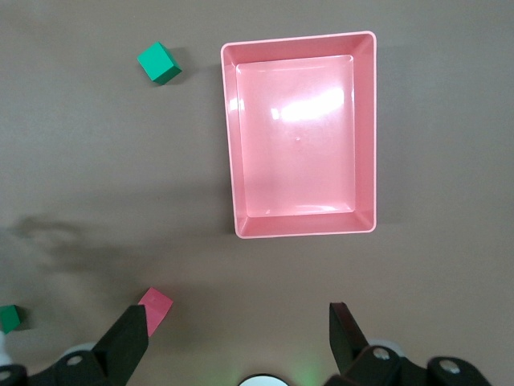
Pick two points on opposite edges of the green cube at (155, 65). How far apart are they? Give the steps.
Physical size ~ 5.2 cm
Edge pixels: (147, 72), (171, 55)
Size in pixels = sqrt((171 - 147)**2 + (72 - 55)**2) = 29 px
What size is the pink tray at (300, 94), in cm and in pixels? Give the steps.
Physical size ~ 32.3 cm
Edge pixels: (297, 38), (310, 234)
Size in pixels = sqrt((310 - 297)**2 + (234 - 38)**2) = 196 px
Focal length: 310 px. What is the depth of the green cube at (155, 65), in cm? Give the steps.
Distance from the camera = focal length * physical size / size in pixels = 310 * 5.2 / 29 = 55.6 cm
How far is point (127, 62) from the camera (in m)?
0.590
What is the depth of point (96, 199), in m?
0.653
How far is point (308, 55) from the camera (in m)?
0.556
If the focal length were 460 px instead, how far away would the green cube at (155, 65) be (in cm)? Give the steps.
Distance from the camera = focal length * physical size / size in pixels = 460 * 5.2 / 29 = 82.5 cm
